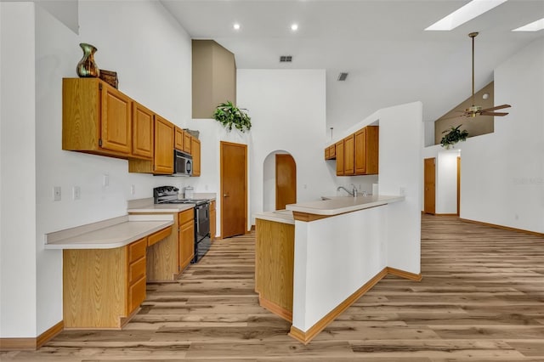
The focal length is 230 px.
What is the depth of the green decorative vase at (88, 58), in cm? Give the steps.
Edge pixels: (87, 43), (87, 77)
True size ≈ 29.2 cm
Size in pixels = 77 − 43 = 34 px
Distance = focal length × true size / size in pixels = 230 × 29.2 / 34 = 197.5 cm
